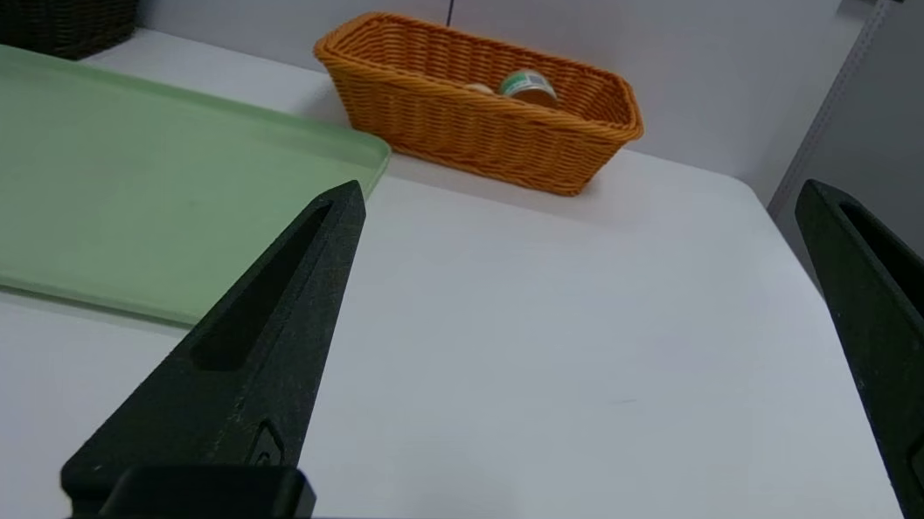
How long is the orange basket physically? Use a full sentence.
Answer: Measured end to end, the orange basket is approximately 26.6 centimetres.
